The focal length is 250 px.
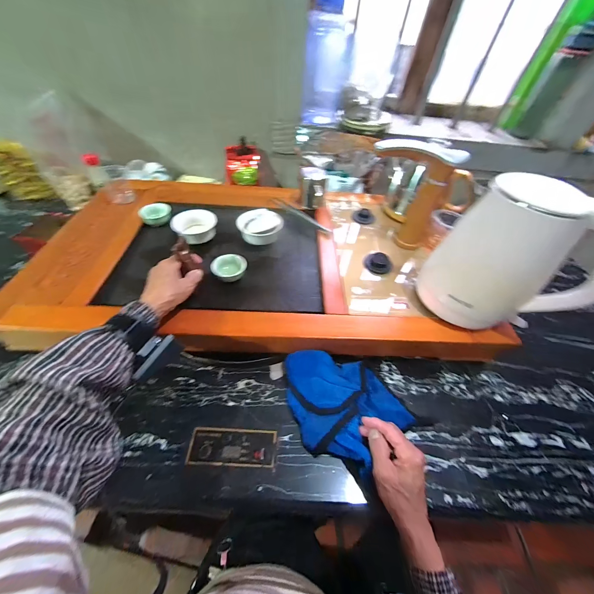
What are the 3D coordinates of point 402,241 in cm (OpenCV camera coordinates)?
(23.4, -12.2, 56.5)

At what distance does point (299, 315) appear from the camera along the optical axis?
439mm

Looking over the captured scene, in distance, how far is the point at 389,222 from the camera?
664mm

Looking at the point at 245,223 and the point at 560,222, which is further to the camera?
the point at 245,223

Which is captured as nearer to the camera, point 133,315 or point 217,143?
point 133,315

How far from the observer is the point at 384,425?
13.38 inches

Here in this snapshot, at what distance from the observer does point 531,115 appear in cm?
75.1

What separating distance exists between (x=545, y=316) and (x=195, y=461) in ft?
2.419

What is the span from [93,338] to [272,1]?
2.476 ft

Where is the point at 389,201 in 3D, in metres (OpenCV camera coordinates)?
(0.235, -0.241, 0.645)

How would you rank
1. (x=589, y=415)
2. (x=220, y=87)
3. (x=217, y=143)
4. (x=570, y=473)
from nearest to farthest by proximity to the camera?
1. (x=570, y=473)
2. (x=589, y=415)
3. (x=220, y=87)
4. (x=217, y=143)

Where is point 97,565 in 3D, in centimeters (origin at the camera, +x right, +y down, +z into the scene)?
(-33.7, 45.3, 42.9)

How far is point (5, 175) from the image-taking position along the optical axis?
679 mm

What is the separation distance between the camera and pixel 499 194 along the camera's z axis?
12.82 inches

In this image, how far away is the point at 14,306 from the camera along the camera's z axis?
1.280 ft

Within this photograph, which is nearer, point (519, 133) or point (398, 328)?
point (398, 328)

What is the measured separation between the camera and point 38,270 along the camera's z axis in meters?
0.435

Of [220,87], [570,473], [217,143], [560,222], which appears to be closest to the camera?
[560,222]

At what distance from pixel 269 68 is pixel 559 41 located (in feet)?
2.467

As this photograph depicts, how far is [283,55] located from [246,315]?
2.113 ft

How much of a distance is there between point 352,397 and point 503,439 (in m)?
0.245

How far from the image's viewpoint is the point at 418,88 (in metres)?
0.762

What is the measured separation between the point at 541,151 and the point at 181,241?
3.256ft
